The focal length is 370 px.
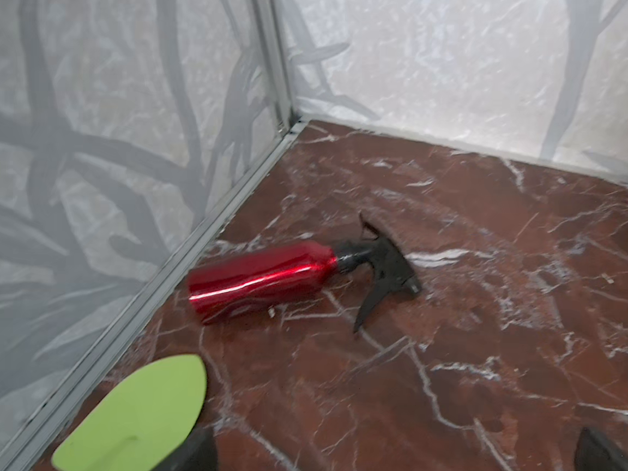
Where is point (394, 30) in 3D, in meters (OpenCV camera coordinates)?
(0.104, -0.239, 0.452)

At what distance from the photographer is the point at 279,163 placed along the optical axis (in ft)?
1.595

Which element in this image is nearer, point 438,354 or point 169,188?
point 438,354

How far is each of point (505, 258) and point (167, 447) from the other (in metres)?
0.318

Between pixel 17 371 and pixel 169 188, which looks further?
pixel 169 188

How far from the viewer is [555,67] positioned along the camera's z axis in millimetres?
386

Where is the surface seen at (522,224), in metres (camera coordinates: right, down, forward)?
(0.229, -0.012, 0.364)

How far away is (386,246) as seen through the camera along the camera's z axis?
1.096 ft

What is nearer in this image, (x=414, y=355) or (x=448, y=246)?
(x=414, y=355)

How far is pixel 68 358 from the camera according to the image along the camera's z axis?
392 mm

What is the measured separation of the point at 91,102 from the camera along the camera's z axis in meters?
0.363

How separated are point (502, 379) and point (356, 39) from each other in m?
0.418

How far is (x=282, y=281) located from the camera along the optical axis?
322 millimetres

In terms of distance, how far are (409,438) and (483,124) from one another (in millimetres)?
391

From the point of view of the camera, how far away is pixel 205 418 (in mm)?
293

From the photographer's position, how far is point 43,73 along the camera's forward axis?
32.9 centimetres

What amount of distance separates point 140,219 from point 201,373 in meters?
0.188
